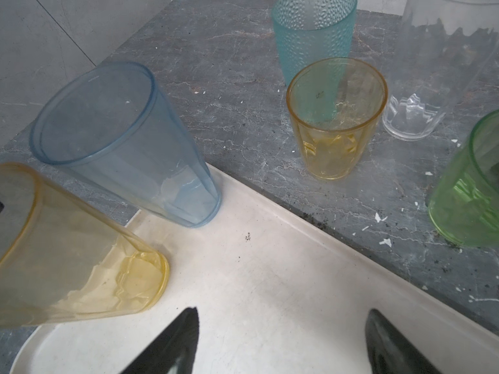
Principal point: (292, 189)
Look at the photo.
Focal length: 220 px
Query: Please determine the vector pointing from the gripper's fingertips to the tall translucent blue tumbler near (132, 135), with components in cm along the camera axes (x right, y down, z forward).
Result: (-8.5, -8.3, 3.2)
